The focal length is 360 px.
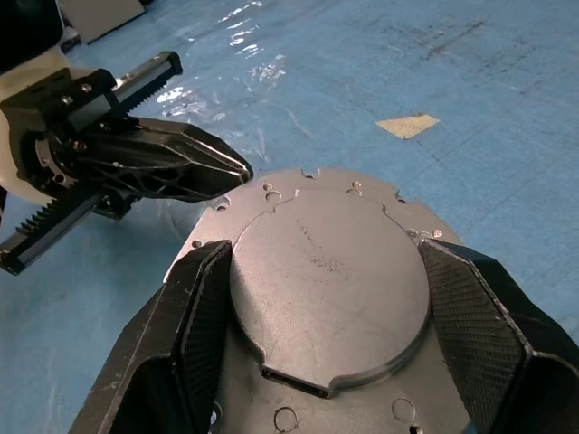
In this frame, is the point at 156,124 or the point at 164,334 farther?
the point at 156,124

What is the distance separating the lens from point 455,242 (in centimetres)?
10.7

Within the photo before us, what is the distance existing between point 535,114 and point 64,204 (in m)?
0.23

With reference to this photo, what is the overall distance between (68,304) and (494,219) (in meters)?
0.22

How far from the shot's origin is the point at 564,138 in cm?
16.6

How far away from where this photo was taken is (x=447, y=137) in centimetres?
19.2

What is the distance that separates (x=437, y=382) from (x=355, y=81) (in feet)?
0.74

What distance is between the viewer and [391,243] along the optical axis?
0.328 ft

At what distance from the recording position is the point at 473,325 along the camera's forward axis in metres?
0.07

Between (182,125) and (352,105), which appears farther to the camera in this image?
(352,105)

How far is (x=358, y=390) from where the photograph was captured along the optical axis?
80 mm

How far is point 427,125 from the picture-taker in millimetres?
204

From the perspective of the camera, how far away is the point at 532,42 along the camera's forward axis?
0.22 m

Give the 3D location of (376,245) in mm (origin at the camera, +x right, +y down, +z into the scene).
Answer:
(25, 8, 99)

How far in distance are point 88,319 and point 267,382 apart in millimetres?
144

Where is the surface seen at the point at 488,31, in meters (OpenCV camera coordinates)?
(0.142, -0.132, 0.248)

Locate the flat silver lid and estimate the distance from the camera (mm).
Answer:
[327,289], 91 mm

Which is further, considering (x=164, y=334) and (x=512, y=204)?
(x=512, y=204)
